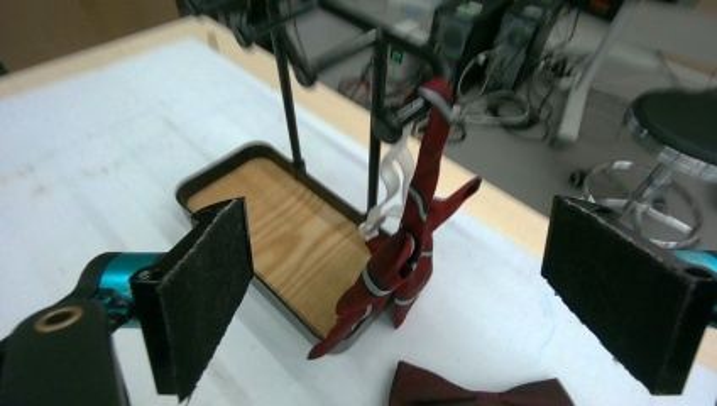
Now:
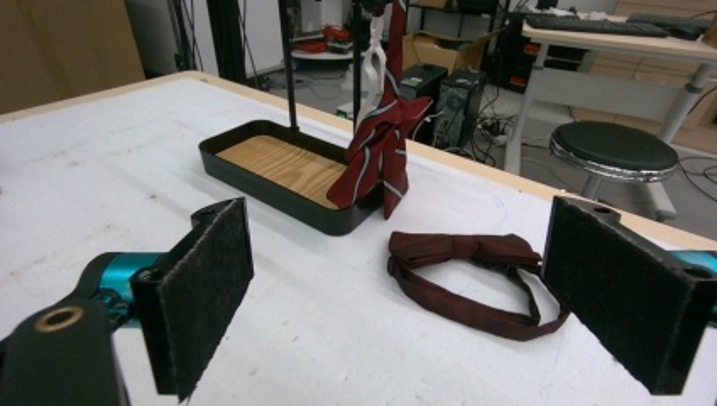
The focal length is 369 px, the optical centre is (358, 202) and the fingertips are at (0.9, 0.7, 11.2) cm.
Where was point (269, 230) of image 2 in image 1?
[249, 335]
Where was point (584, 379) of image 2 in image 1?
out of view
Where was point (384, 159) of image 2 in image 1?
[399, 278]
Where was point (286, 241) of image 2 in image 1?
[267, 356]
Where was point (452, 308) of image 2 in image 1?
out of view
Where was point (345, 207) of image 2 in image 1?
[340, 340]
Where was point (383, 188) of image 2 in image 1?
[394, 303]
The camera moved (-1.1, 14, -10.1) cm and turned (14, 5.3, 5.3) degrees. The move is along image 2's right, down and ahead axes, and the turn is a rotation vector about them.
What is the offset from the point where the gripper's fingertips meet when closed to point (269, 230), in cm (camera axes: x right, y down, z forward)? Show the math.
Same point in image 1: (249, 335)
Lens distortion: small
Corrected for the turn = (249, 335) rotated by (-14, -5.3, -5.3) degrees = (212, 470)
Disparity in y = 470 - 230 = 240 px
Pixels from centre = 470 - 202 = 268 px
Depth = (focal length * move down - pixels from centre * move ahead) / disparity = (369 * 14 - 268 * (-10.1)) / 240 = (5166 - (-2706.8)) / 240 = 7872.8 / 240 = 32.8 cm
Right of the camera = (x - centre x) * depth / focal length = (269 - 358) * 32.8 / 369 = -7.9 cm
Down from the camera = (y - centre y) * depth / focal length = (230 - 202) * 32.8 / 369 = 2.5 cm
From the fingertips = (right, down, depth) - fingertips = (-7.9, 2.5, 32.8) - (0.9, 0.7, 11.2) = (-8.8, 1.8, 21.6) cm
If I closed now, would that point be between the fingertips? no
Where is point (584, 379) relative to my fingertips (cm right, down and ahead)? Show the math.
Same point in image 1: out of view, so can't triangulate
Depth ~ 22.3 cm
Right of the camera ~ 13.8 cm
Down from the camera ~ 10.9 cm
From the fingertips = (right, down, depth) - fingertips = (13.8, 10.9, 22.3) - (0.9, 0.7, 11.2) = (12.9, 10.2, 11.1) cm
If I closed now, would that point be between the fingertips? no
